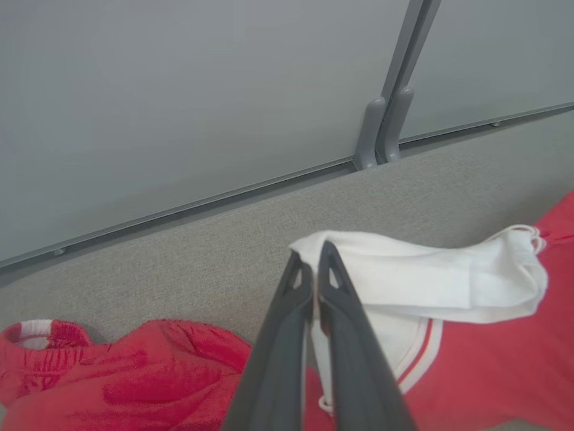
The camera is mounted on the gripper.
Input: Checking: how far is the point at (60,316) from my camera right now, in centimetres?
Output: about 26.6 cm
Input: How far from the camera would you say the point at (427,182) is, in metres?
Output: about 0.343 m
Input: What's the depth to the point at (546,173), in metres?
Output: about 0.350 m
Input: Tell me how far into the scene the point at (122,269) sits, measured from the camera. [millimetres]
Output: about 285 mm
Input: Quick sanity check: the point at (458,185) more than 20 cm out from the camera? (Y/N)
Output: Y
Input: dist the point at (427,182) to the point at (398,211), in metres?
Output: about 0.064 m
